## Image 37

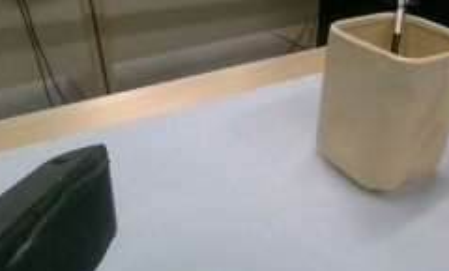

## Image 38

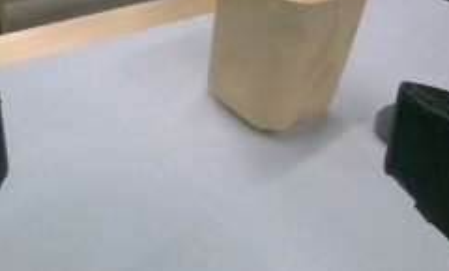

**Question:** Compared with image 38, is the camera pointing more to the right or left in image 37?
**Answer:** left

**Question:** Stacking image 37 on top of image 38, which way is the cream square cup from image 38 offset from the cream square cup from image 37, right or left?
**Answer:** left

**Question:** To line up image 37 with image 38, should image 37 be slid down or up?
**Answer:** up

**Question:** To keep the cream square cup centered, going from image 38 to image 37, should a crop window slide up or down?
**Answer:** down

